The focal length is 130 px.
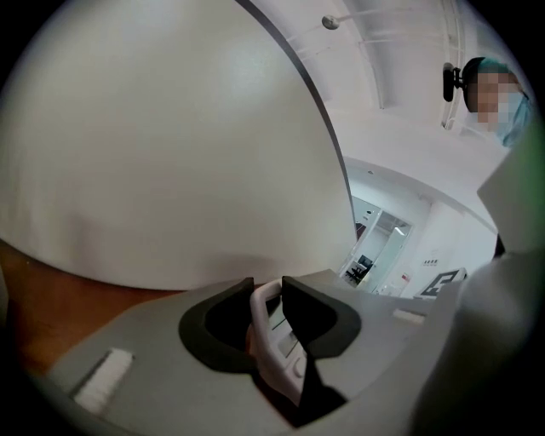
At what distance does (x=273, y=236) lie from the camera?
0.171 meters

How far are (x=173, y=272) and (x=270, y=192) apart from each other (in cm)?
12.4

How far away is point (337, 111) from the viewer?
2.242 meters

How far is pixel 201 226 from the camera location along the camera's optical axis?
0.329 ft

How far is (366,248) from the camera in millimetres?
3511

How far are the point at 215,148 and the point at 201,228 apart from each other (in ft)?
0.214

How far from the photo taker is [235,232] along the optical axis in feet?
0.417

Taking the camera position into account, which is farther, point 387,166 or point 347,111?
point 347,111

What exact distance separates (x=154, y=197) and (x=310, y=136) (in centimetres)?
16.0

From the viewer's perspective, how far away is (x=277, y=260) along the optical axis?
0.677 ft

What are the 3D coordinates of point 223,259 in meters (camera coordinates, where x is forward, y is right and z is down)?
(0.132, -0.052, 0.047)

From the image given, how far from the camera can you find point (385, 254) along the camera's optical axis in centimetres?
296.7

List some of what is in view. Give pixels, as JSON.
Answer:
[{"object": "person", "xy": [490, 94]}]

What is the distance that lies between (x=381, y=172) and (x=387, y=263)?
2.807 meters

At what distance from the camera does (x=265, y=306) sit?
8.4cm

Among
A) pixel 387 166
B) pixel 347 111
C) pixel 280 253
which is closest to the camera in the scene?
pixel 280 253

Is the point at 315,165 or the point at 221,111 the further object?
the point at 315,165

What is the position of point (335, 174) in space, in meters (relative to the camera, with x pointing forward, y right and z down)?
(0.208, 0.112, -0.073)
